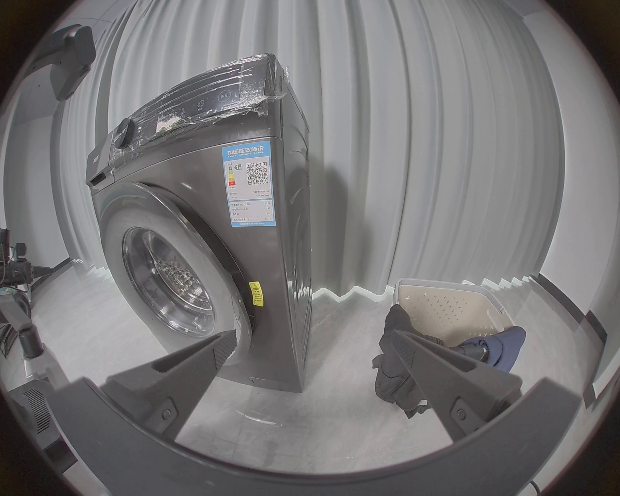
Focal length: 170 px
- Camera-to-point at (x=210, y=284) range? Measure in inches.
= 9.3
- Camera-to-point at (x=399, y=288) range? Measure in inches.
= 20.3
- Camera-to-point at (x=357, y=330) range? Measure in inches.
= 28.9
- Camera-to-point at (x=345, y=223) range? Measure in inches.
= 29.9
- Camera-to-point at (x=291, y=398) range? Measure in inches.
= 18.0
- Camera-to-point at (x=404, y=131) range? Measure in inches.
= 22.1
